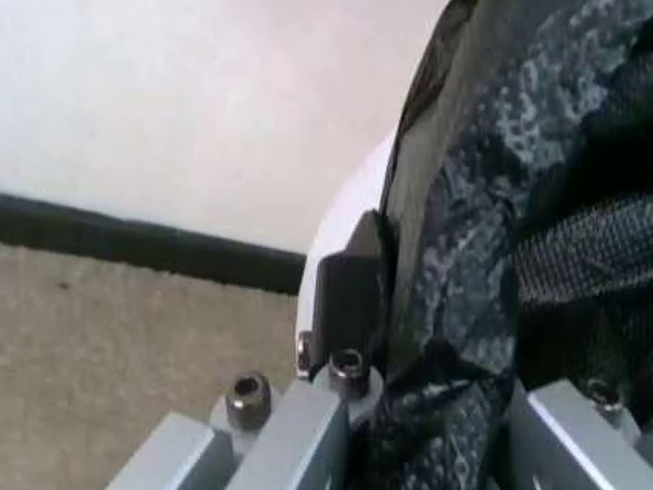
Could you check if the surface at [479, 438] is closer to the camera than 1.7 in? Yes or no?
No.
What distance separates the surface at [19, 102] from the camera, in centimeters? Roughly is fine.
The surface at [19, 102] sits about 42 cm away.
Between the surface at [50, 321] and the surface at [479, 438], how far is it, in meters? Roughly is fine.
It comes to 0.51 m.
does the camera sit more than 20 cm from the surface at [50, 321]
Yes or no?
Yes.
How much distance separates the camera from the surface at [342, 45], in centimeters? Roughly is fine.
It's about 43 cm away.
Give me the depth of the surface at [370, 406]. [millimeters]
The camera is 92 mm from the surface at [370, 406].
